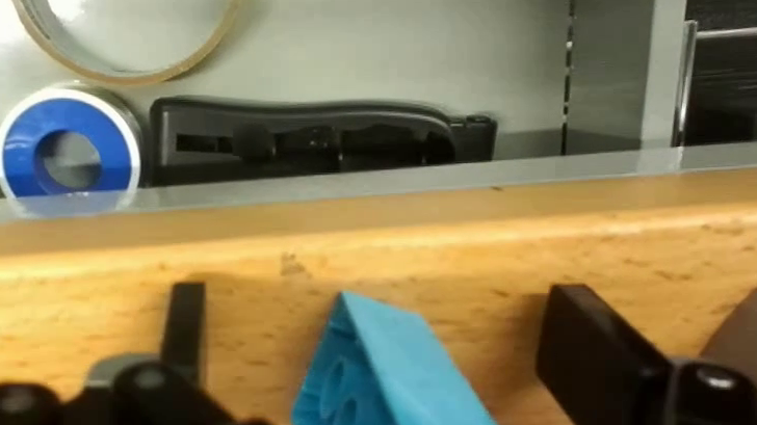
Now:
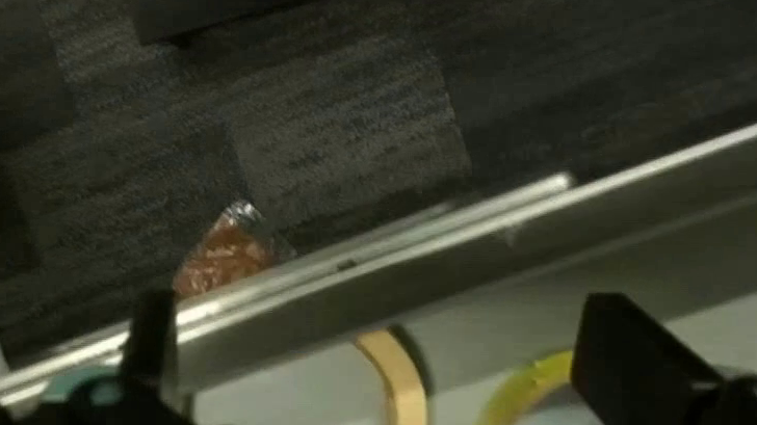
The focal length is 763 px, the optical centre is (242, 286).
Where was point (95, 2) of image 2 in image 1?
out of view
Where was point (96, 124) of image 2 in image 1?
out of view
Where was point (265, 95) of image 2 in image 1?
out of view
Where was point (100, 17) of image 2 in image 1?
out of view
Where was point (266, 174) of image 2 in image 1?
out of view
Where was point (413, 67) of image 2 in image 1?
out of view
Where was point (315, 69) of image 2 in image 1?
out of view
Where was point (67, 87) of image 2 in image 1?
out of view
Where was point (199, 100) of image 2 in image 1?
out of view
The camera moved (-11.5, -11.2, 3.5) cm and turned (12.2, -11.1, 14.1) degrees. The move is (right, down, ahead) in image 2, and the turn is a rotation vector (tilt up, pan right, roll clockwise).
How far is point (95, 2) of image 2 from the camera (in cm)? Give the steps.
Same point in image 1: out of view, so can't triangulate
Depth by eye ≈ 119.2 cm
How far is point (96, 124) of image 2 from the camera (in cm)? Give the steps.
Same point in image 1: out of view, so can't triangulate
Depth by eye ≈ 121.6 cm
